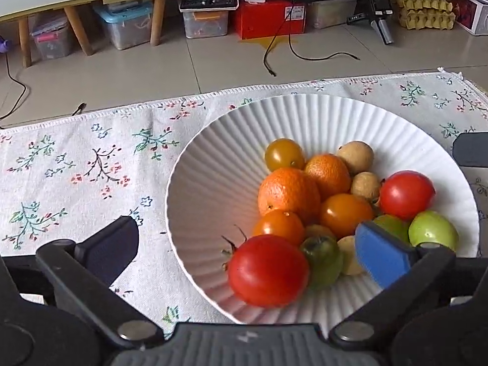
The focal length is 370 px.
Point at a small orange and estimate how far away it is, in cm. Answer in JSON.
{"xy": [328, 171], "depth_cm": 25.0}
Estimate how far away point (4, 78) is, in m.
1.010
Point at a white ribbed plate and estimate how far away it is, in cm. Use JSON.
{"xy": [218, 175], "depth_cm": 26.2}
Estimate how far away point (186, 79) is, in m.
1.024
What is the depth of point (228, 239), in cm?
22.6
